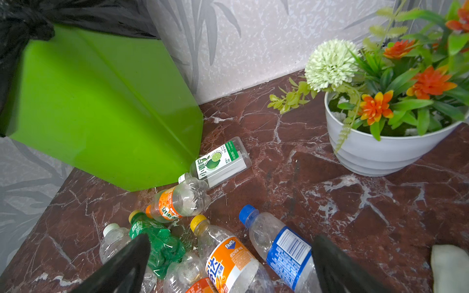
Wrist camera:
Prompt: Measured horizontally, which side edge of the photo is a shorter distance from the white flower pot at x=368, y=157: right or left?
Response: right

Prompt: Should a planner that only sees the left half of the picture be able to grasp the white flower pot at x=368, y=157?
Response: no

